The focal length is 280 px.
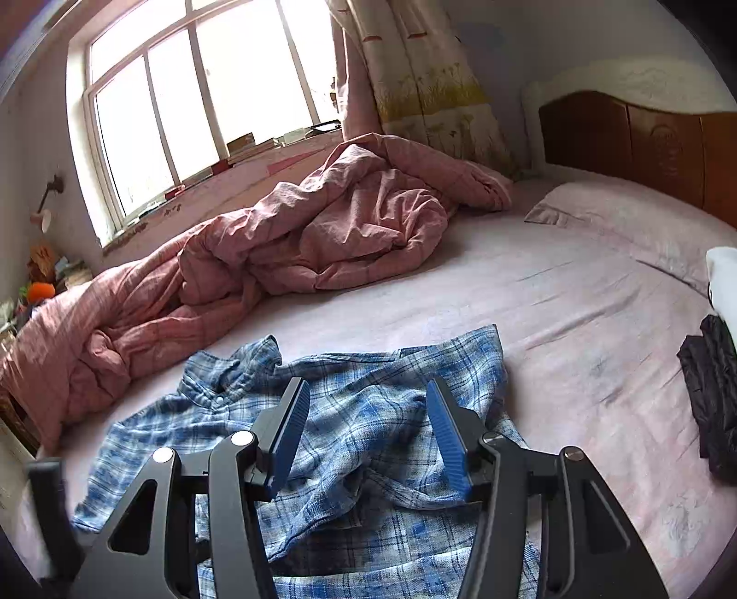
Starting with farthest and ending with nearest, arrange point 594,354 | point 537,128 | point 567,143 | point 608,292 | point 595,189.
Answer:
point 537,128
point 567,143
point 595,189
point 608,292
point 594,354

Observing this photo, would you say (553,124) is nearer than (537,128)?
Yes

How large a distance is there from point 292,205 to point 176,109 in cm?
109.9

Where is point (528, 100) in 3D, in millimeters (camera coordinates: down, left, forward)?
(-946, -725, 858)

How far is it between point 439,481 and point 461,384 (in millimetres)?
114

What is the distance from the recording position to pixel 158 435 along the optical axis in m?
0.32

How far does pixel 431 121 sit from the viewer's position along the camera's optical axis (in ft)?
2.86

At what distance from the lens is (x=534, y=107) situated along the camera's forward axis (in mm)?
849

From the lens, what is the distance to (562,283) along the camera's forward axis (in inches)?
15.07

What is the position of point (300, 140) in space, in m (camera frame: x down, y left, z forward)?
(-0.660, 0.263, 0.940)

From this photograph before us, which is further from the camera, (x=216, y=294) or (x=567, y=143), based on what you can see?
(x=567, y=143)

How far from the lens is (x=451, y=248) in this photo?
58.6 cm

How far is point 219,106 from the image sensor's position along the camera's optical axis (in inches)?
36.23

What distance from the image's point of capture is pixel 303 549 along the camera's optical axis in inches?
6.82

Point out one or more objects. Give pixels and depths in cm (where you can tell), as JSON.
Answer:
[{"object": "dark garment", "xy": [714, 415]}, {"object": "crumpled pink quilt", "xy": [277, 258], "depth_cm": 57.7}, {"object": "pillow", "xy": [622, 217]}, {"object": "pink bed sheet", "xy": [553, 300], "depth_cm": 35.9}, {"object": "wooden headboard", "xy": [636, 143]}]

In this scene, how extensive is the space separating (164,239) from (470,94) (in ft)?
4.52

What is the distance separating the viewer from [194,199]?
37.97 inches

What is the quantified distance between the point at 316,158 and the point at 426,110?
467 mm
